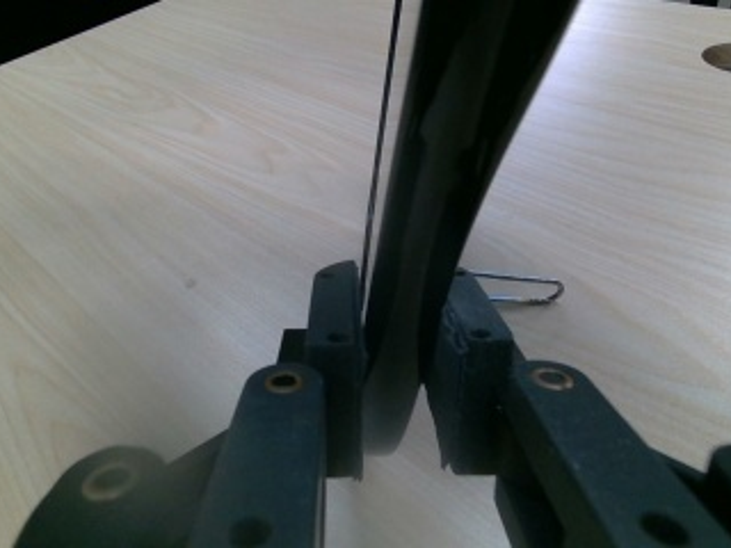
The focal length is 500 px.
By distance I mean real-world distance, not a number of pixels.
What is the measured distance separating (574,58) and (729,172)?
15.2 cm

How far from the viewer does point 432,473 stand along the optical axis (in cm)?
16.9

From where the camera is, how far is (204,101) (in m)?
0.374

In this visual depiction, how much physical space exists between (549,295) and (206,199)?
19.3 cm

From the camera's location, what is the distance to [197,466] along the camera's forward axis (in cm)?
6.4

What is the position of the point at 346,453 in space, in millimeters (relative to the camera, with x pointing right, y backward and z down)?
(-3, -81, 29)

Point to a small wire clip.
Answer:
(517,286)

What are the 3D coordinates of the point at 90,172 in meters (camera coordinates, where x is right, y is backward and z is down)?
(-0.182, -0.319, -0.067)

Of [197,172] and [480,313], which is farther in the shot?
[197,172]

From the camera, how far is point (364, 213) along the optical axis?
0.874ft

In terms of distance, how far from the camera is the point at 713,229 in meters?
0.238

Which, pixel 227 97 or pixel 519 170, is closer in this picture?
pixel 519 170

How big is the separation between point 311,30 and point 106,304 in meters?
0.329

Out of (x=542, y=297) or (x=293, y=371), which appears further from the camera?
(x=542, y=297)

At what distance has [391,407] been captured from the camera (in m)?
0.095

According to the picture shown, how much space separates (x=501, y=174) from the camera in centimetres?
27.9

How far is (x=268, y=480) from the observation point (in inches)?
2.09

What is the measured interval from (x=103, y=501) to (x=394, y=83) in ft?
1.173
